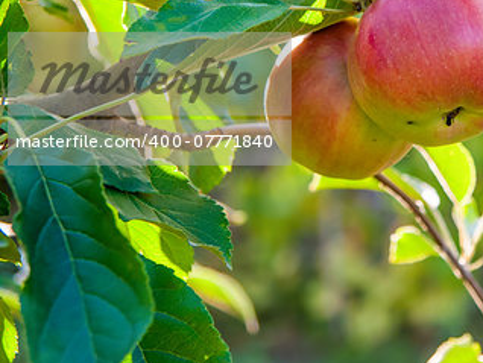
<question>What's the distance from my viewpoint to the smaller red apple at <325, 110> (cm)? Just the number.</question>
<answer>53.0</answer>
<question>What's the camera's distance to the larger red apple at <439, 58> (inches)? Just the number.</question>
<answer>19.4</answer>
